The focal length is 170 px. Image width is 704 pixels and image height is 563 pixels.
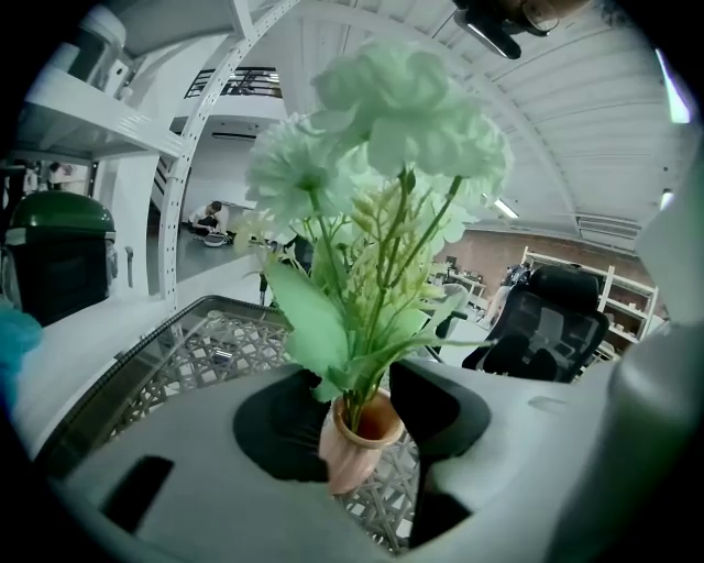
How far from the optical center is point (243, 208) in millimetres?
3106

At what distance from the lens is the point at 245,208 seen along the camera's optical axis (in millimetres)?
3147

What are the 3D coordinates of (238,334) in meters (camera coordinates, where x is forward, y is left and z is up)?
(0.291, 0.239, -0.113)

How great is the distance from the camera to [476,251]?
448.3 centimetres

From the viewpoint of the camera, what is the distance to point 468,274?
15.292ft

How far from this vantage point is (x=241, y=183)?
9.776ft

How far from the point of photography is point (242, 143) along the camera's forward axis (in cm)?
268.5

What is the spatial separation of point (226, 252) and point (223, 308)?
2.287m

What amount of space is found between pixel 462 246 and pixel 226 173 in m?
6.962

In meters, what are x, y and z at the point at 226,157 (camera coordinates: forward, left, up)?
(2.662, 2.894, 2.746)

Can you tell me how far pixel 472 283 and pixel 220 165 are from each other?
7308 mm

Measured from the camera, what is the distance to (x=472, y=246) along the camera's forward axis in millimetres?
4625

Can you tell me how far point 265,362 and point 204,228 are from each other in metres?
3.544

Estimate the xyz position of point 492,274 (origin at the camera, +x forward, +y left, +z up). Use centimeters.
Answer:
(393.9, -390.5, 15.1)

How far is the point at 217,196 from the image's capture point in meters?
2.863

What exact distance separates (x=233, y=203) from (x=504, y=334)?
4601mm

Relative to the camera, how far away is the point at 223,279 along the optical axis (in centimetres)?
152.5
